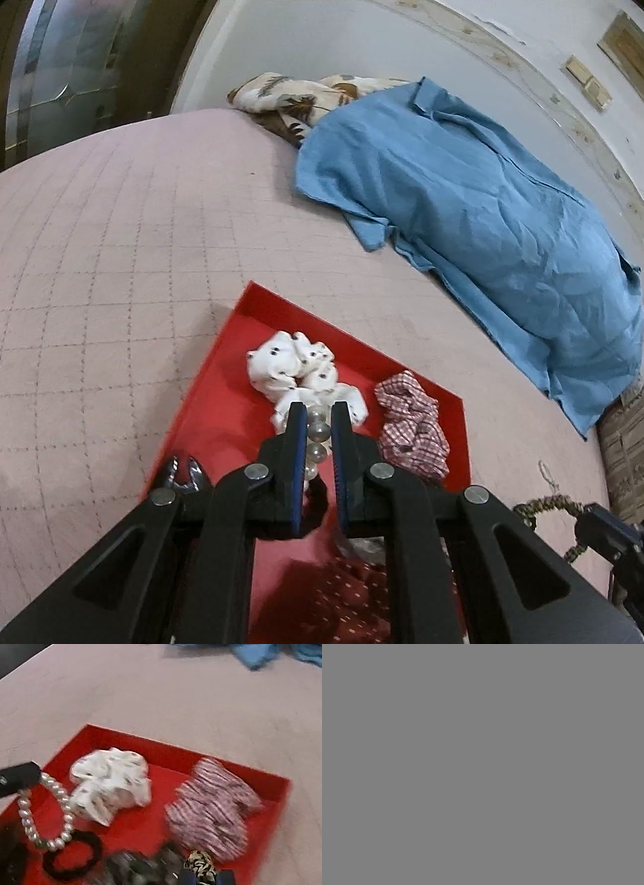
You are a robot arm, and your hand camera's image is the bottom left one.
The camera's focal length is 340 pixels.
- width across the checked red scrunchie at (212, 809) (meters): 0.072
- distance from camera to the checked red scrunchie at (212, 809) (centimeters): 27.4
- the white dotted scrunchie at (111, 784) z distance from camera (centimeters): 28.0
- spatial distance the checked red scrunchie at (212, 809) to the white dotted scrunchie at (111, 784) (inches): 3.4
